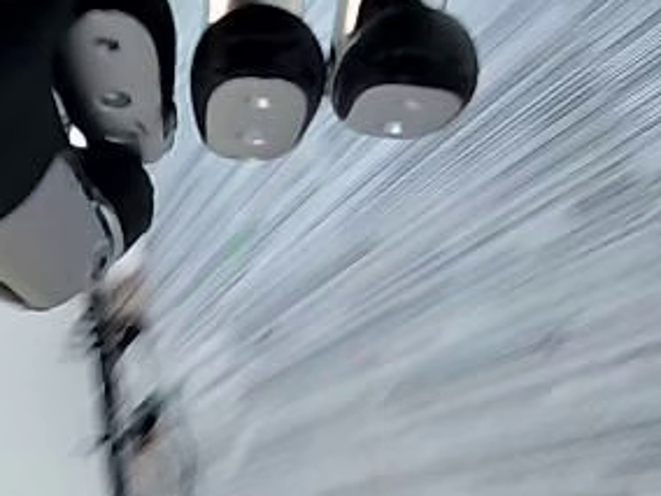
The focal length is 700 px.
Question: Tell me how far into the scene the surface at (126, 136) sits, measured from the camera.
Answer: 5.3 in.

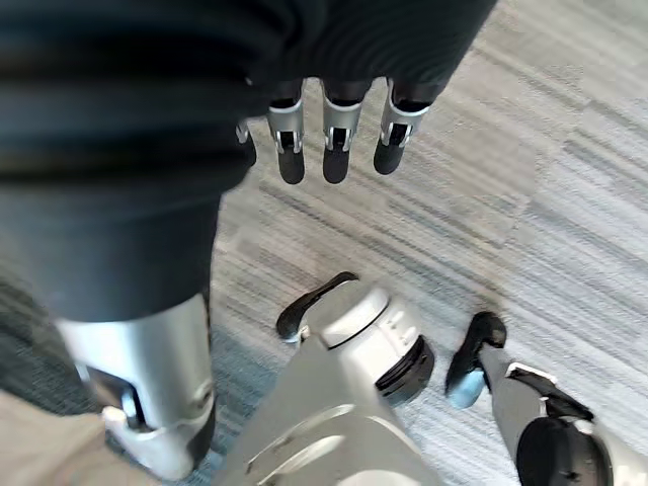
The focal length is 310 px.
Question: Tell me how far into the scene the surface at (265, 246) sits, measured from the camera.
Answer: 23.5 in.

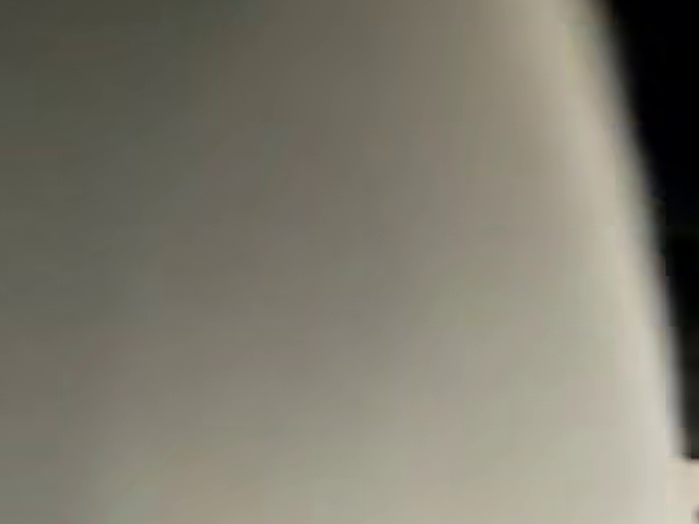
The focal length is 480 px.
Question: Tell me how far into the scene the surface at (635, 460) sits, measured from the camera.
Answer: 2.4 in.

